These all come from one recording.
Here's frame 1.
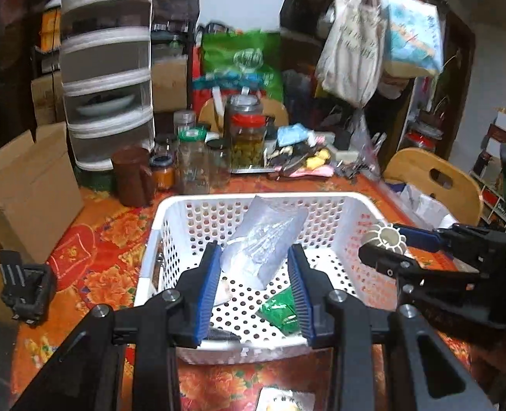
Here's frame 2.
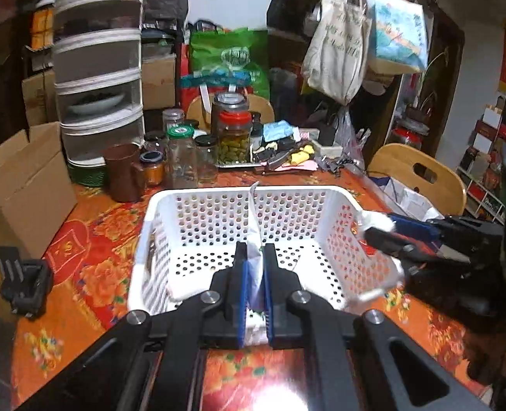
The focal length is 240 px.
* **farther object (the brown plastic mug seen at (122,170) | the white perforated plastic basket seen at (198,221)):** brown plastic mug
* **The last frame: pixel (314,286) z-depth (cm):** 34
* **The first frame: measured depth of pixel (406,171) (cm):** 71
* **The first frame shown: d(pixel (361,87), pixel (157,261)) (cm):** 83
